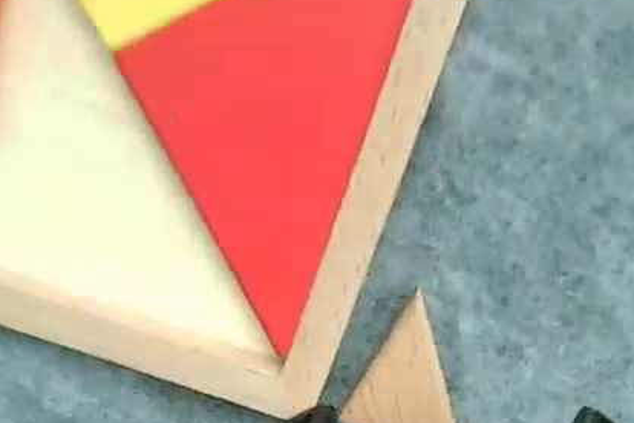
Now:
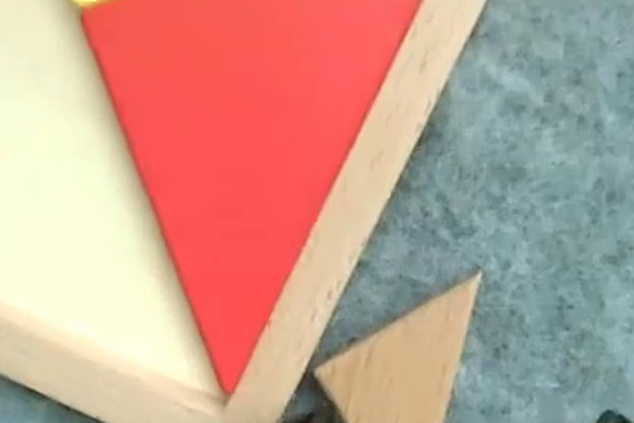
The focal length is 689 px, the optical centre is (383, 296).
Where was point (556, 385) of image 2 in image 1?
[558, 323]
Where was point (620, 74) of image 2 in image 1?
[600, 43]
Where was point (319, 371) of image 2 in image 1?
[355, 332]
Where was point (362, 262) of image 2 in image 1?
[383, 234]
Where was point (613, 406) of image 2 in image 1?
[607, 337]
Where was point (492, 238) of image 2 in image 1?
[492, 203]
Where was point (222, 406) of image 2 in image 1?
[279, 366]
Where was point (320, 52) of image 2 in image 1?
[326, 62]
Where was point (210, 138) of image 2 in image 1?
[240, 147]
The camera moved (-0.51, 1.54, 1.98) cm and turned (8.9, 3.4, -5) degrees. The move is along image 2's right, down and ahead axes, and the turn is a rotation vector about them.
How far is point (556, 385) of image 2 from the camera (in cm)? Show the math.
In image 1: (558, 323)
Lens distortion: small
Without the rotation = (558, 323) rotated by (-8.9, -3.4, 5) degrees = (510, 444)
Disparity in y = 444 − 385 = 59 px
Pixels from centre = 444 − 296 = 148 px
Depth = (focal length × move down − pixels from centre × move ahead) ÷ disparity = (689 × 1.54 − 148 × 1.98) ÷ 59 = (1061.06 − 293.04) ÷ 59 = 768.02 ÷ 59 = 13.0 cm
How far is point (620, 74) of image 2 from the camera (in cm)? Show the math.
In image 1: (600, 43)
Lens distortion: small
Without the rotation = (600, 43) rotated by (-8.9, -3.4, 5) degrees = (563, 179)
Disparity in y = 179 − 74 = 105 px
Pixels from centre = 179 − 296 = -117 px
Depth = (focal length × move down − pixels from centre × move ahead) ÷ disparity = (689 × 1.54 − (-117) × 1.98) ÷ 105 = (1061.06 − (-231.66)) ÷ 105 = 1292.72 ÷ 105 = 12.3 cm
